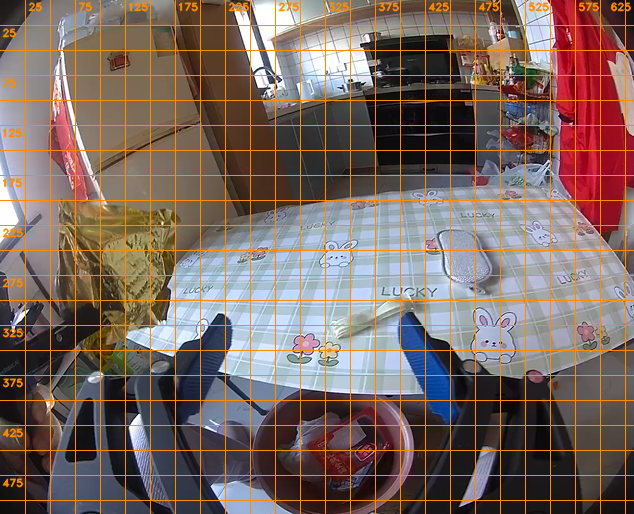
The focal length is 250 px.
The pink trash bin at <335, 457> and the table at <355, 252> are 428 mm apart.
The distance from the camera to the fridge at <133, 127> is 549 mm.
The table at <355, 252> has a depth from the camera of 518 mm.
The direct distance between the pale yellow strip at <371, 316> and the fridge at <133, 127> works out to 855 mm.
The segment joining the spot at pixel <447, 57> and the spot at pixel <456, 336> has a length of 2533 mm.
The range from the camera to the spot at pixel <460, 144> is 1689 mm.
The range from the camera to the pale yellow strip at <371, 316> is 361 mm.
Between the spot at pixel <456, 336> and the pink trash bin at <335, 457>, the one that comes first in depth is the spot at pixel <456, 336>.
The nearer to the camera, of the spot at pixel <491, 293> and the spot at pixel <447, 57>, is the spot at pixel <491, 293>.
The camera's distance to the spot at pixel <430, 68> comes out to 1646 mm.
